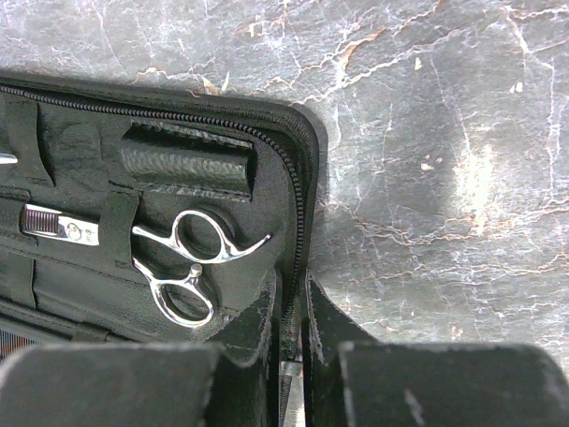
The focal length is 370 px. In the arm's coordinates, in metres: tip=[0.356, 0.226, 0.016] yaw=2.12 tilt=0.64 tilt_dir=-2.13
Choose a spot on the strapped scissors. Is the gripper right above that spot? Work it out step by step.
Strapped scissors: pixel (42, 222)
Spot straight below the gripper: (293, 276)
Offset right in the image ≈ -0.124 m
Offset up in the image ≈ 0.015 m
Image right, in the arm's axes = (cos(yaw), sin(yaw)) = (cos(2.12), sin(2.12)) = (-0.522, 0.853)
Image up, in the arm's axes = (-sin(yaw), cos(yaw)) = (-0.853, -0.522)
Move = offset right × image right + offset up × image up = -0.124 × (-0.522, 0.853) + 0.015 × (-0.853, -0.522) = (0.052, -0.114) m
Target = tip + move = (0.356, 0.226) + (0.052, -0.114) = (0.408, 0.112) m
Distance to move = √(0.052² + (-0.114)²) = 0.125 m
Lined up (within 0.02 m)? 0.125 ≥ 0.02, so no
